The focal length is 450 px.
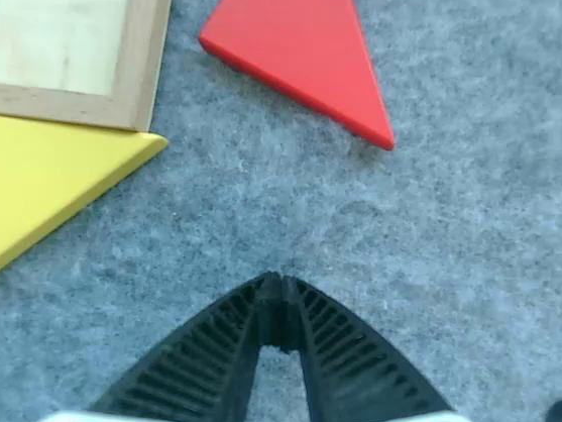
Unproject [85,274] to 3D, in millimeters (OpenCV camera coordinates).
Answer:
(-59, 19, 141)

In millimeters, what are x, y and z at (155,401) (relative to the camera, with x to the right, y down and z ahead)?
(-22, 33, 82)

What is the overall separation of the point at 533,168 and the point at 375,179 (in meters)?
0.046

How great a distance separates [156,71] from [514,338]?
5.15 inches

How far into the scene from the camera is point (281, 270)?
0.135m

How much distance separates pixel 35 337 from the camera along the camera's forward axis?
14.1 centimetres

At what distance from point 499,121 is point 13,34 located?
15.5 cm

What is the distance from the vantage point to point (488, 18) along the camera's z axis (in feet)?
0.447

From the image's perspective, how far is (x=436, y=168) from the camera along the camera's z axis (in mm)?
133

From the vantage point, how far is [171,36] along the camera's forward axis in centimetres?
14.7

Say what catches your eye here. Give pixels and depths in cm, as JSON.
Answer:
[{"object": "yellow triangle", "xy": [34, 195], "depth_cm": 13.6}, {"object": "red triangle", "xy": [297, 42], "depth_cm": 13.3}]

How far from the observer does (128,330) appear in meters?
0.138

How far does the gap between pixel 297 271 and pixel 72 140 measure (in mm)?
76

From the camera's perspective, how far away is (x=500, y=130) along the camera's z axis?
0.132 metres

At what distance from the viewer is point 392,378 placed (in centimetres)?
8.9
